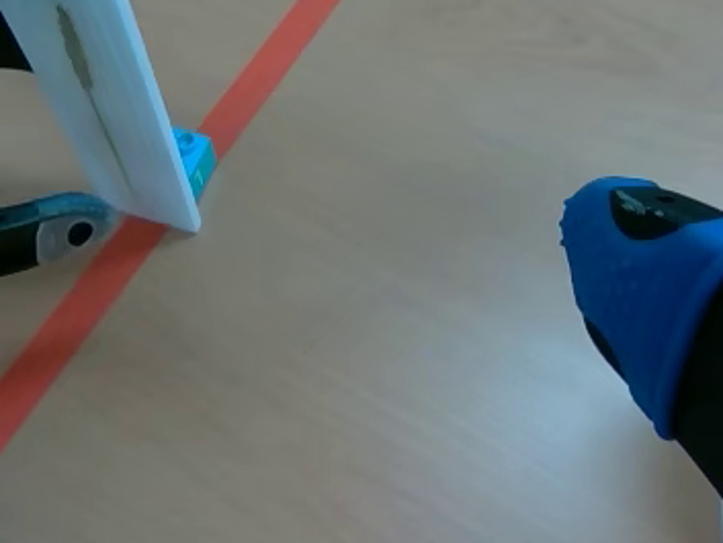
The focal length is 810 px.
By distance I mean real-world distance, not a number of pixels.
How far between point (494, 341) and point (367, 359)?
0.168 ft

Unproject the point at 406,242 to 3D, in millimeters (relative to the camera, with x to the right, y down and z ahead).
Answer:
(19, -13, 347)

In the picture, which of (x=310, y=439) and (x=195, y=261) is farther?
(x=195, y=261)

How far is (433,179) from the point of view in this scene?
36.1 cm

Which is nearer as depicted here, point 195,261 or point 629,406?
point 629,406

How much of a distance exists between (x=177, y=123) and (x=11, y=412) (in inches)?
5.86

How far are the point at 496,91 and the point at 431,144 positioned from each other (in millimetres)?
44

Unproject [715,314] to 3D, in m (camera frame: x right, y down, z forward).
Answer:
(0.038, 0.005, 0.090)

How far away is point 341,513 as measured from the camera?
0.302 metres

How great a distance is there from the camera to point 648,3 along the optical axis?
15.86 inches

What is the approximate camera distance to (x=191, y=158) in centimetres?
34.6

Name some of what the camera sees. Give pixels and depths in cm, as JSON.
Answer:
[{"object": "card", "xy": [97, 80], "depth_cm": 26.3}]

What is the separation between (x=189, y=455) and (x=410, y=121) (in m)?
0.178

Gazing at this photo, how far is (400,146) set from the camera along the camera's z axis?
1.209 ft

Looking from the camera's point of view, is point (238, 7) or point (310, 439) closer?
point (310, 439)

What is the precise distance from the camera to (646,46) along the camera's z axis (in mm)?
391

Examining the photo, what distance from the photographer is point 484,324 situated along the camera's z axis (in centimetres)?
33.2

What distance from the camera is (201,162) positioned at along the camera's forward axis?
1.149 feet
